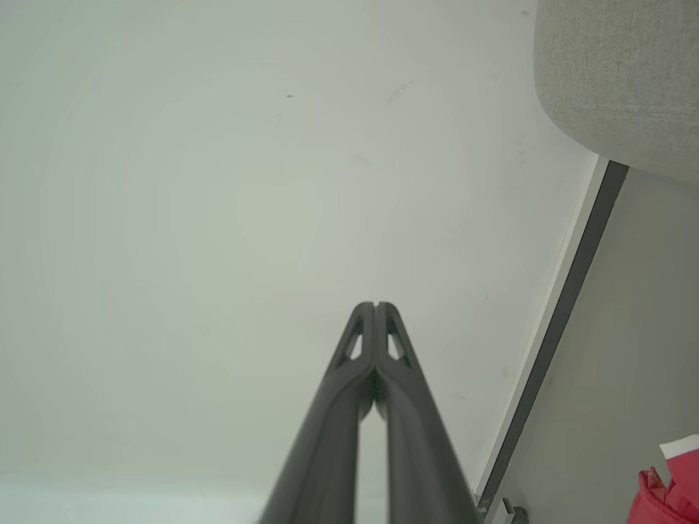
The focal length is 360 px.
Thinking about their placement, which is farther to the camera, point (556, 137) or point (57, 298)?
point (57, 298)

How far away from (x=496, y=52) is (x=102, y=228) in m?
0.72

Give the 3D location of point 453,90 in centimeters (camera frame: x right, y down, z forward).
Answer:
(16.0, -26.8, 56.2)

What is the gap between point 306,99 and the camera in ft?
1.88

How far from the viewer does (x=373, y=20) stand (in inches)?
20.81

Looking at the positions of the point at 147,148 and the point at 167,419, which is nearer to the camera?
the point at 147,148

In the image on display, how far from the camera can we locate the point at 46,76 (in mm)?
564

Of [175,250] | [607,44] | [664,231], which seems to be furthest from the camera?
[175,250]

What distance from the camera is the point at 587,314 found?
2.206 feet

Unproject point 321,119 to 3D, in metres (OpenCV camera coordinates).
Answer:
(-0.046, -0.224, 0.582)

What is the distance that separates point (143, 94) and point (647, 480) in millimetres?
870

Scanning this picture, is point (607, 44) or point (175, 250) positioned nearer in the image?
point (607, 44)

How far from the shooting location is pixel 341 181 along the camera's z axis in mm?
620

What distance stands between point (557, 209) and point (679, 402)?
1.197ft

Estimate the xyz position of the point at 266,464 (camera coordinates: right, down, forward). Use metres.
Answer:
(-0.224, 0.533, 0.902)

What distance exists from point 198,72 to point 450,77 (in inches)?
14.94

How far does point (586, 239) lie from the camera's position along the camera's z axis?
0.64 metres

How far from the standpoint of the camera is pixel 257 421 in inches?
33.14

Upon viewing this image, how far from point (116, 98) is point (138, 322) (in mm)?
412

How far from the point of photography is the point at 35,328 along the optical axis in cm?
73.9

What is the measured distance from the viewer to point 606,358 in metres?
0.61

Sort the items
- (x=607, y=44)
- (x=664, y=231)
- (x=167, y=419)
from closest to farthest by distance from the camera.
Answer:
(x=607, y=44), (x=664, y=231), (x=167, y=419)

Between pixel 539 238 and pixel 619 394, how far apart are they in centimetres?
31.5
